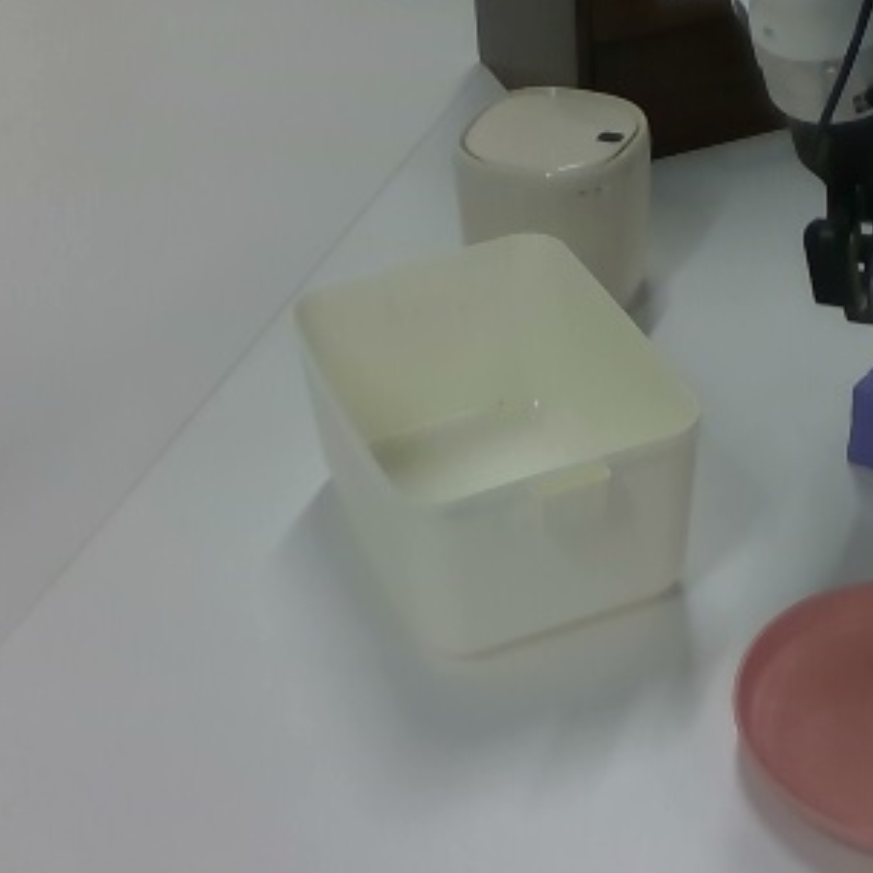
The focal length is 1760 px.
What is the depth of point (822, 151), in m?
0.996
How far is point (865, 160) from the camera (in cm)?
99.1
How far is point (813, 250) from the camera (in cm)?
101.9
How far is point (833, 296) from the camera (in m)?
1.042
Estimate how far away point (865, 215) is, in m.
1.028
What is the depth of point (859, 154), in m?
0.988
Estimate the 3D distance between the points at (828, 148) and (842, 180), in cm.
2.5
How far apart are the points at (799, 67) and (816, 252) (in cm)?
12.5
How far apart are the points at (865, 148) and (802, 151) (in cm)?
4.3
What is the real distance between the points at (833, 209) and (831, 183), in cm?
1.6
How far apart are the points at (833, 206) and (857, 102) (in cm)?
8.7
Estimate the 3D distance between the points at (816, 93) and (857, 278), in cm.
13.0
